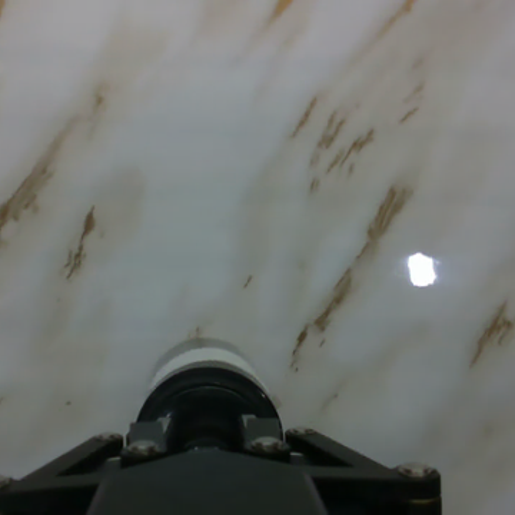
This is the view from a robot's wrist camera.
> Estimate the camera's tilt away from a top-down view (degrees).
6 degrees.
